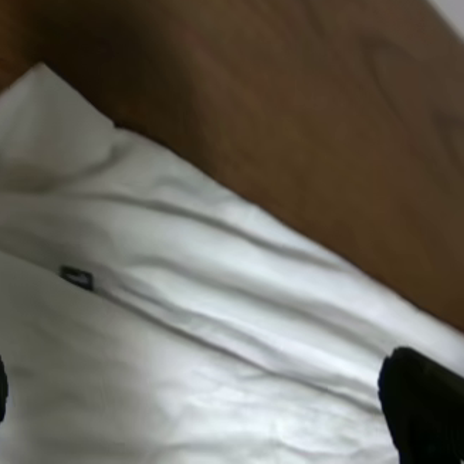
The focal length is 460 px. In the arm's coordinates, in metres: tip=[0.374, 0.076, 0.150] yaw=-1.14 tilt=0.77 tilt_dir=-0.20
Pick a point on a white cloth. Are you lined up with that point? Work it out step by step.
White cloth: pixel (202, 363)
Spot straight below the gripper: (31, 312)
Gap right in the image ≈ 0.098 m
Gap up in the image ≈ -0.032 m
Image right, in the arm's axes = (cos(yaw), sin(yaw)) = (cos(-1.14), sin(-1.14)) = (0.418, -0.909)
Image up, in the arm's axes = (-sin(yaw), cos(yaw)) = (0.909, 0.418)
Move = gap right × image right + gap up × image up = 0.098 × (0.418, -0.909) + (-0.032) × (0.909, 0.418) = (0.012, -0.102) m
Goal = tip + move = (0.374, 0.076) + (0.012, -0.102) = (0.386, -0.026) m
Length of the move = √(0.012² + (-0.102)²) = 0.103 m
Lined up (within 0.02 m)? 0.103 ≥ 0.02, so no
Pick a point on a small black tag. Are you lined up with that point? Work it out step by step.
Small black tag: pixel (73, 274)
Spot straight below the gripper: (31, 312)
Gap right in the image ≈ 0.017 m
Gap up in the image ≈ 0.020 m
Image right, in the arm's axes = (cos(yaw), sin(yaw)) = (cos(-1.14), sin(-1.14)) = (0.418, -0.909)
Image up, in the arm's axes = (-sin(yaw), cos(yaw)) = (0.909, 0.418)
Move = gap right × image right + gap up × image up = 0.017 × (0.418, -0.909) + 0.020 × (0.909, 0.418) = (0.025, -0.007) m
Goal = tip + move = (0.374, 0.076) + (0.025, -0.007) = (0.399, 0.069) m
Length of the move = √(0.025² + (-0.007)²) = 0.026 m
Lined up (within 0.02 m)? 0.026 ≥ 0.02, so no
